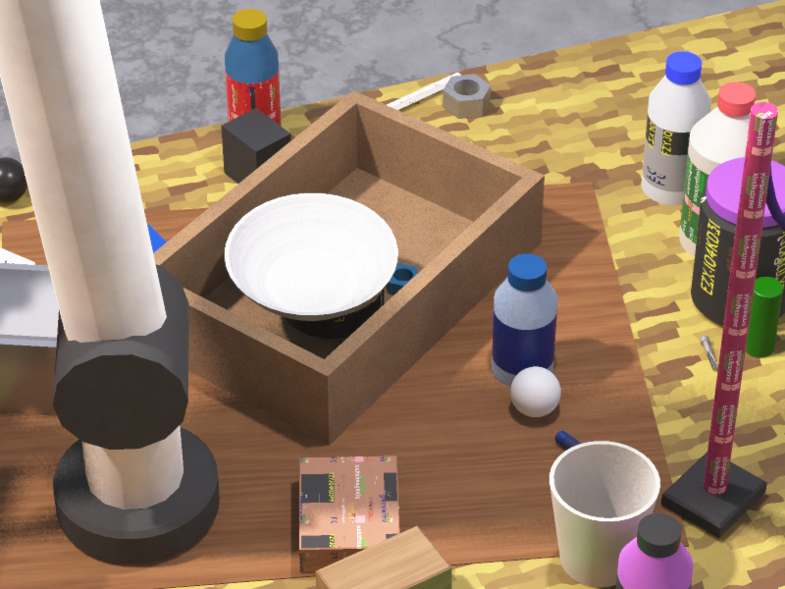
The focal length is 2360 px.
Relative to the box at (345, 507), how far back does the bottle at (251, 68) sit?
The bottle at (251, 68) sits 0.30 meters further back.

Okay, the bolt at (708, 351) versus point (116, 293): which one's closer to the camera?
Point (116, 293) is closer.

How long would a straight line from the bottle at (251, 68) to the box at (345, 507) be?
Roughly 0.47 meters in a straight line.

